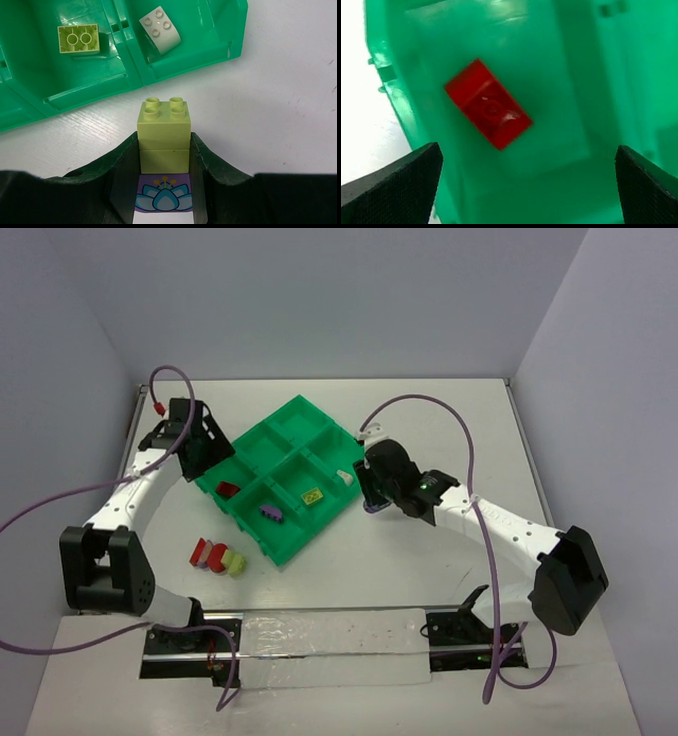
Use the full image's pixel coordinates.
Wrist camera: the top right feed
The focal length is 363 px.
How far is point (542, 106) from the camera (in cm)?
27.2
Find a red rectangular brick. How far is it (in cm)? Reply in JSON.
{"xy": [489, 103], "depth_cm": 24.1}
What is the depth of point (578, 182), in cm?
25.5
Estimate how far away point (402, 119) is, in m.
0.178
